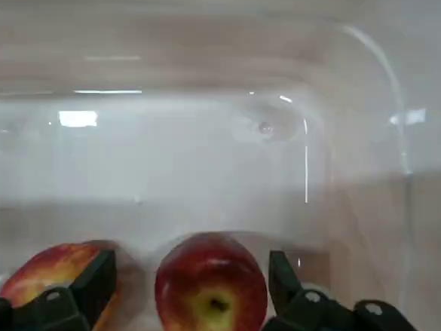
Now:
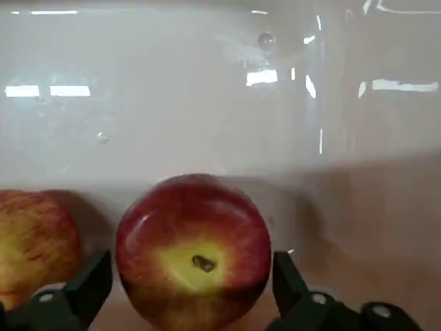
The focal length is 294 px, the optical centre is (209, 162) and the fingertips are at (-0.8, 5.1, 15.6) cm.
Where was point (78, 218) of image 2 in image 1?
[117, 263]
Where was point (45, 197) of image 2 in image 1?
[95, 248]
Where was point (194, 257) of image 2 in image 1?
[213, 302]
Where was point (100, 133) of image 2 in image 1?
[136, 198]
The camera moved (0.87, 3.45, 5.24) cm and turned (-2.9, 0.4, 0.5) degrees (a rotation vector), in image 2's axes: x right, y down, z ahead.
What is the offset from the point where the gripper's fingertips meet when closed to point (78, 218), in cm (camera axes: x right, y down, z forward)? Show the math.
Same point in image 1: (117, 263)
Lens distortion: small
Corrected for the turn = (117, 263) rotated by (2.9, -0.4, -0.5) degrees = (117, 248)
Parallax in x = 117 − 78 = 39 px
Pixels from centre = 117 − 209 = -92 px
Depth = (focal length × move right − pixels from centre × move ahead) ÷ parallax = (294 × 0.87 − (-92) × 5.24) ÷ 39 = (255.78 − (-482.08)) ÷ 39 = 737.86 ÷ 39 = 18.9 cm
Right of the camera = (x − centre x) × depth ÷ focal length = (78 − 209) × 18.9 ÷ 294 = -8.4 cm
Down from the camera = (y − centre y) × depth ÷ focal length = (218 − 162) × 18.9 ÷ 294 = 3.6 cm
From the fingertips = (right, down, depth) − fingertips = (-8.4, 3.6, 18.9) − (-0.8, 5.1, 15.6) = (-7.6, -1.5, 3.3) cm
Between the fingers? no
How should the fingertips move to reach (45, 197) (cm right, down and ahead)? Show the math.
Same point in image 1: (95, 248)
Lens distortion: small
Corrected for the turn = (95, 248) rotated by (2.9, -0.4, -0.5) degrees = (95, 233)
Parallax in x = 95 − 45 = 50 px
Pixels from centre = 95 − 209 = -114 px
Depth = (focal length × move right − pixels from centre × move ahead) ÷ parallax = (294 × 0.87 − (-114) × 5.24) ÷ 50 = (255.78 − (-597.36)) ÷ 50 = 853.14 ÷ 50 = 17.1 cm
Right of the camera = (x − centre x) × depth ÷ focal length = (45 − 209) × 17.1 ÷ 294 = -9.5 cm
Down from the camera = (y − centre y) × depth ÷ focal length = (197 − 162) × 17.1 ÷ 294 = 2.0 cm
From the fingertips = (right, down, depth) − fingertips = (-9.5, 2.0, 17.1) − (-0.8, 5.1, 15.6) = (-8.7, -3.1, 1.5) cm
Between the fingers? no
